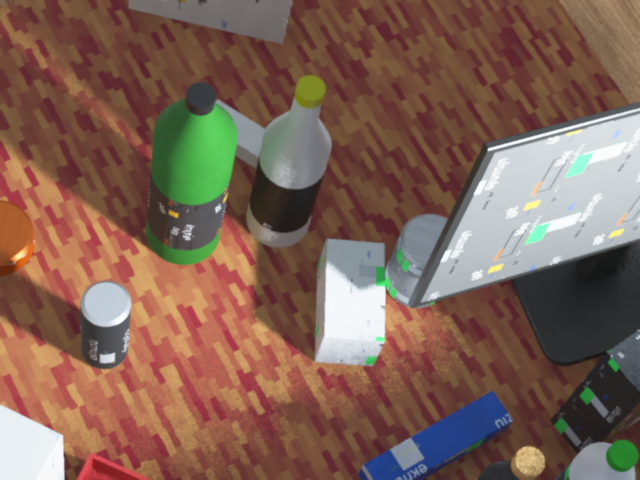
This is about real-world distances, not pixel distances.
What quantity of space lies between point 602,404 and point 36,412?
0.620 meters

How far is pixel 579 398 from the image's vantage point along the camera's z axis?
5.451 ft

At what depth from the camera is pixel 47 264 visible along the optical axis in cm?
174.8

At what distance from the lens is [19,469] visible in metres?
1.424

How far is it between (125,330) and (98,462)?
0.145 meters

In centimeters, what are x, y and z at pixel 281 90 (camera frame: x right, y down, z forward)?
(-4.8, -18.8, 189.6)

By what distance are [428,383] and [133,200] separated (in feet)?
1.352

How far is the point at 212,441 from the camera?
1.682 metres

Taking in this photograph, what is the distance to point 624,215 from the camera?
5.318 ft

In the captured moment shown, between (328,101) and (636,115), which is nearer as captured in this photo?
(636,115)

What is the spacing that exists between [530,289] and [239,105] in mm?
425

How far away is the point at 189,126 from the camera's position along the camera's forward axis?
60.44 inches

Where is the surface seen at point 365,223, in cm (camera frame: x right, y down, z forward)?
(5.5, -2.0, 183.0)

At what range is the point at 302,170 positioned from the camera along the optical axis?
1.632m

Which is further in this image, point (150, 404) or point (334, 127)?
point (334, 127)

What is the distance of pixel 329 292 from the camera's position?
1697 mm
